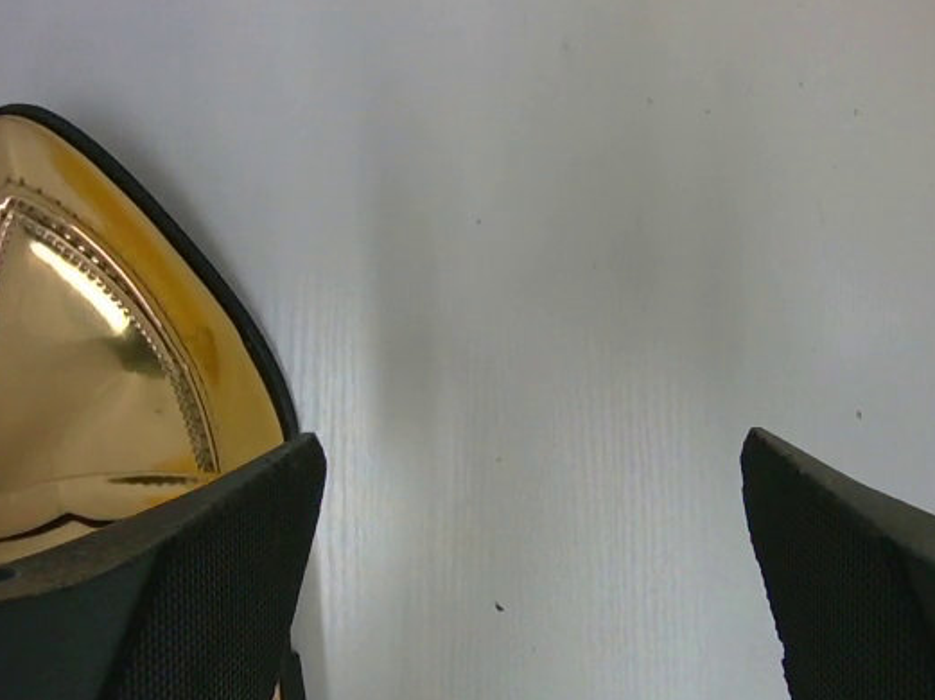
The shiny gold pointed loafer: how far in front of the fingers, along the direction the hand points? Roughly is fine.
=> Looking down the gripper's axis, the fingertips are behind the shiny gold pointed loafer by 6 centimetres.
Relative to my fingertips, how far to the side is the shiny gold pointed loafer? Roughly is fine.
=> Seen from the wrist camera, the shiny gold pointed loafer is offset from the fingertips by 13 centimetres to the left.
